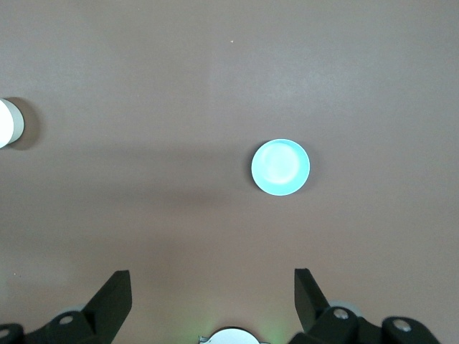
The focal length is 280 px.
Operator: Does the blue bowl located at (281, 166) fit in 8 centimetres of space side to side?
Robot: No.
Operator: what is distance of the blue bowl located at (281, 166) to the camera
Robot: The distance from the camera to the blue bowl located at (281, 166) is 61.1 centimetres.
